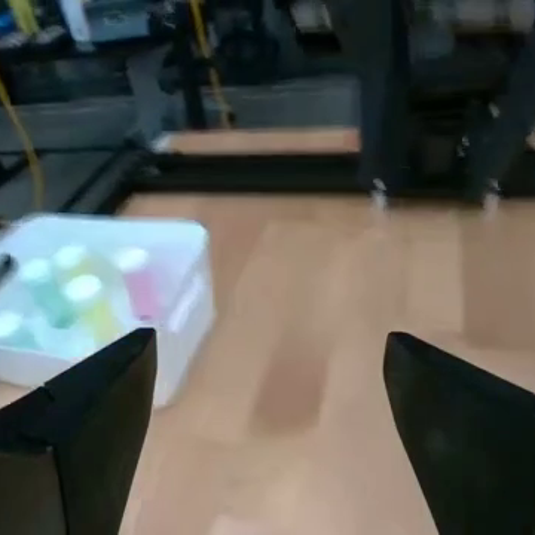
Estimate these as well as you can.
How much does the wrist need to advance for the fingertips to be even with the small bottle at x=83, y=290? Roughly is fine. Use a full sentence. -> The forward distance from the fingertips along the gripper's pointing direction to the small bottle at x=83, y=290 is 26cm.
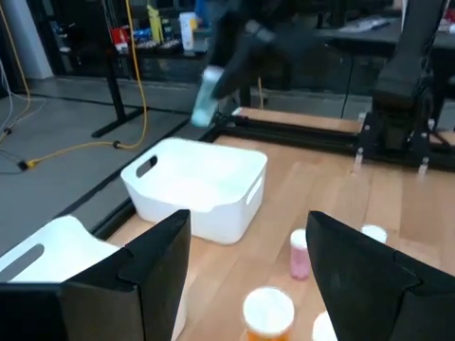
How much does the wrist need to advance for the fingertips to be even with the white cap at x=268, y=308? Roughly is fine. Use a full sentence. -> The forward distance from the fingertips along the gripper's pointing direction to the white cap at x=268, y=308 is 12cm.
